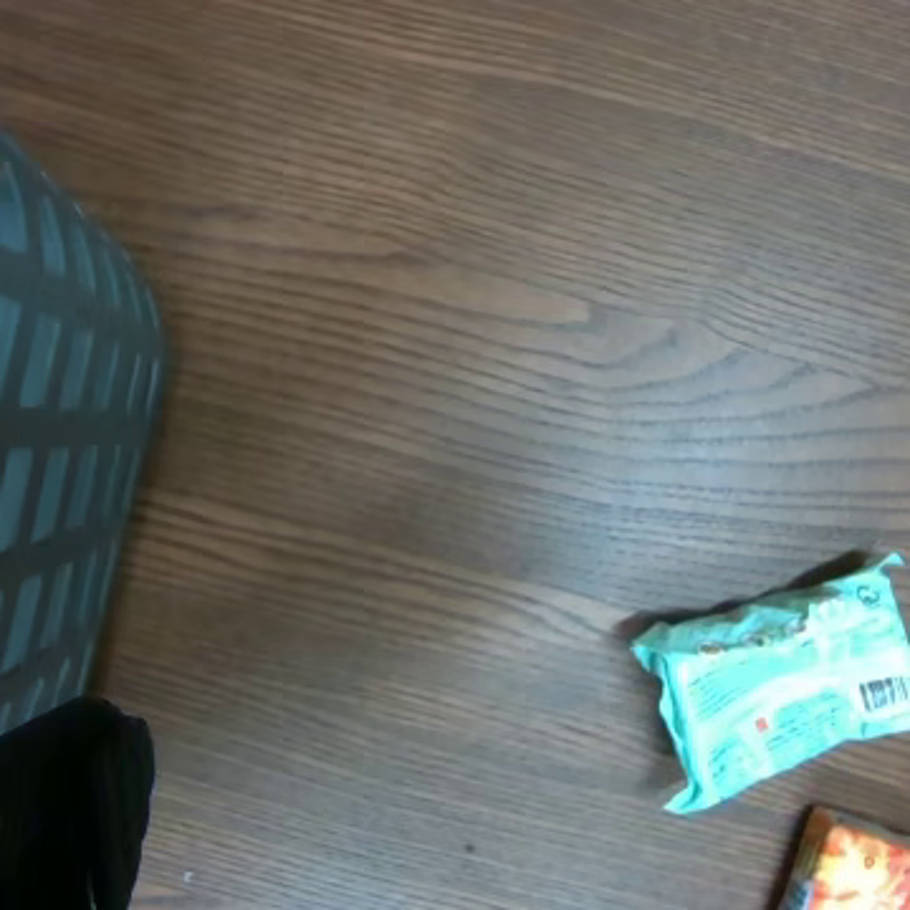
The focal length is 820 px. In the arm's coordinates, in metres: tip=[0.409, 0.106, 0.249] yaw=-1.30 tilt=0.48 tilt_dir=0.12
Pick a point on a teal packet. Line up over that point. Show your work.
Teal packet: at (787, 673)
Spot straight below the gripper: (479, 547)
Offset right in the image: about 0.125 m
Offset up in the image: about -0.048 m
Image right, in the arm's axes = (cos(yaw), sin(yaw)) = (cos(-1.30), sin(-1.30)) = (0.267, -0.964)
Image up, in the arm's axes = (-sin(yaw), cos(yaw)) = (0.964, 0.267)
Move = offset right * image right + offset up * image up = 0.125 * (0.267, -0.964) + (-0.048) * (0.964, 0.267) = (-0.013, -0.133) m
New position = tip + move = (0.409, 0.106) + (-0.013, -0.133) = (0.396, -0.027) m
Length of the move = sqrt((-0.013)^2 + (-0.133)^2) = 0.134 m
Lined up before moving (within 0.02 m)? 0.134 >= 0.02, so no
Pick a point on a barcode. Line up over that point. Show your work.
Barcode: at (888, 693)
Spot straight below the gripper: (479, 547)
Offset right in the image: about 0.171 m
Offset up in the image: about -0.059 m
Image right, in the arm's axes = (cos(yaw), sin(yaw)) = (cos(-1.30), sin(-1.30)) = (0.267, -0.964)
Image up, in the arm's axes = (-sin(yaw), cos(yaw)) = (0.964, 0.267)
Move = offset right * image right + offset up * image up = 0.171 * (0.267, -0.964) + (-0.059) * (0.964, 0.267) = (-0.011, -0.181) m
New position = tip + move = (0.409, 0.106) + (-0.011, -0.181) = (0.398, -0.075) m
Length of the move = sqrt((-0.011)^2 + (-0.181)^2) = 0.181 m
Lined up before moving (within 0.02 m)? 0.181 >= 0.02, so no
